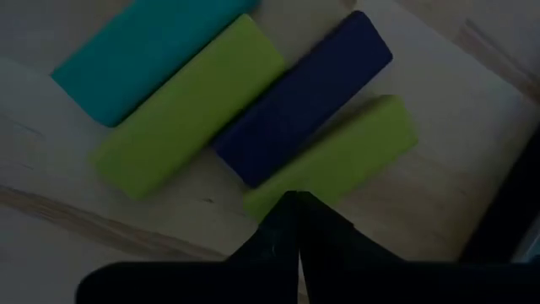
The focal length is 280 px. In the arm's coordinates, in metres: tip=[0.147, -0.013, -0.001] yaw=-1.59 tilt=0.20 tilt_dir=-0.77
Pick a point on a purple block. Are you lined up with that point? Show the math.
Purple block: at (305, 96)
Going straight down, the gripper lands at: (290, 186)
Error right in the image: about 0.002 m
Error up in the image: about 0.040 m
Image right, in the arm's axes = (cos(yaw), sin(yaw)) = (cos(-1.59), sin(-1.59)) = (-0.019, -1.000)
Image up, in the arm's axes = (-sin(yaw), cos(yaw)) = (1.000, -0.019)
Move = error right * image right + error up * image up = 0.002 * (-0.019, -1.000) + 0.040 * (1.000, -0.019) = (0.040, -0.003) m
New position = tip + move = (0.147, -0.013) + (0.040, -0.003) = (0.187, -0.016) m
Length of the move = sqrt(0.040^2 + (-0.003)^2) = 0.040 m
Lined up (within 0.02 m)? 0.040 >= 0.02, so no
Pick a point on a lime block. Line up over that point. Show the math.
Lime block: at (190, 106)
Going straight down, the gripper lands at: (290, 186)
Error right in the image: about -0.041 m
Error up in the image: about 0.037 m
Image right, in the arm's axes = (cos(yaw), sin(yaw)) = (cos(-1.59), sin(-1.59)) = (-0.019, -1.000)
Image up, in the arm's axes = (-sin(yaw), cos(yaw)) = (1.000, -0.019)
Move = error right * image right + error up * image up = -0.041 * (-0.019, -1.000) + 0.037 * (1.000, -0.019) = (0.038, 0.040) m
New position = tip + move = (0.147, -0.013) + (0.038, 0.040) = (0.185, 0.027) m
Length of the move = sqrt(0.038^2 + 0.040^2) = 0.055 m
Lined up before moving (within 0.02 m)? 0.055 >= 0.02, so no
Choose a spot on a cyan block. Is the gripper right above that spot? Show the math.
Cyan block: at (148, 55)
Going straight down, the gripper lands at: (290, 186)
Error right in the image: about -0.053 m
Error up in the image: about 0.055 m
Image right, in the arm's axes = (cos(yaw), sin(yaw)) = (cos(-1.59), sin(-1.59)) = (-0.019, -1.000)
Image up, in the arm's axes = (-sin(yaw), cos(yaw)) = (1.000, -0.019)
Move = error right * image right + error up * image up = -0.053 * (-0.019, -1.000) + 0.055 * (1.000, -0.019) = (0.056, 0.052) m
New position = tip + move = (0.147, -0.013) + (0.056, 0.052) = (0.203, 0.039) m
Length of the move = sqrt(0.056^2 + 0.052^2) = 0.076 m
Lined up (within 0.02 m)? 0.076 >= 0.02, so no
